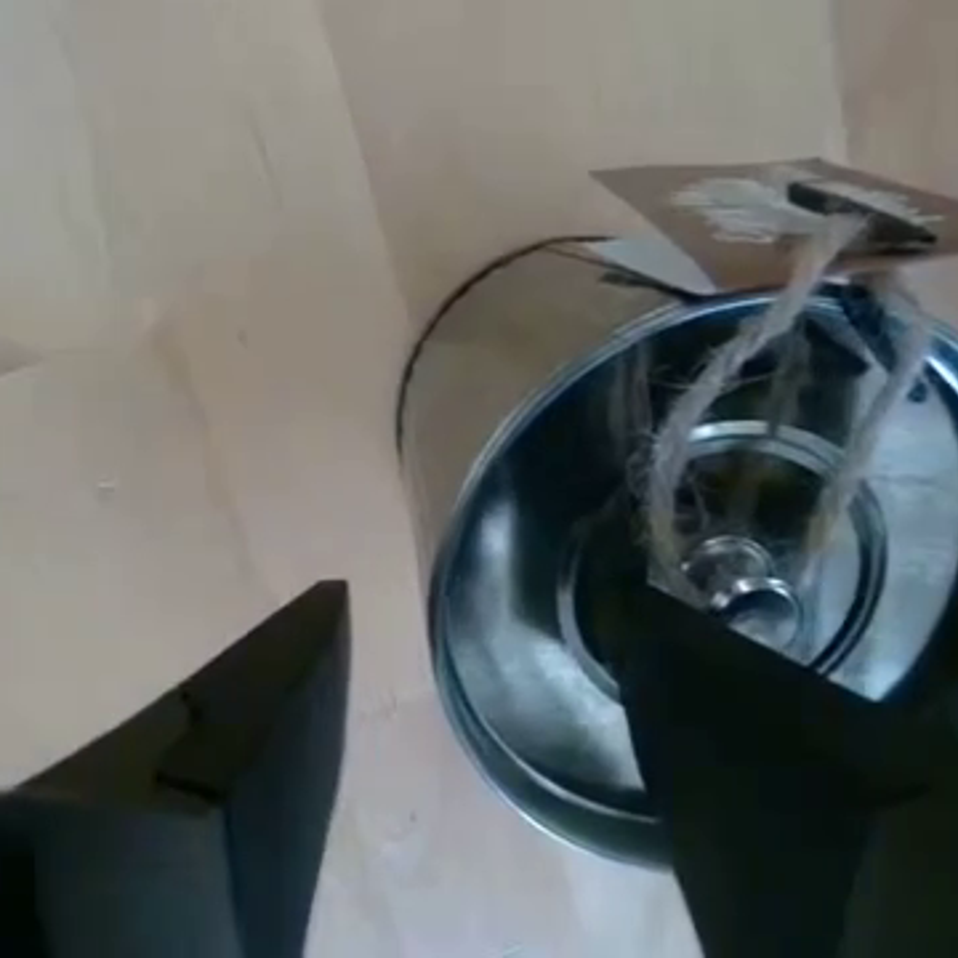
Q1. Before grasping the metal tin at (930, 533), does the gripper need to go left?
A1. no

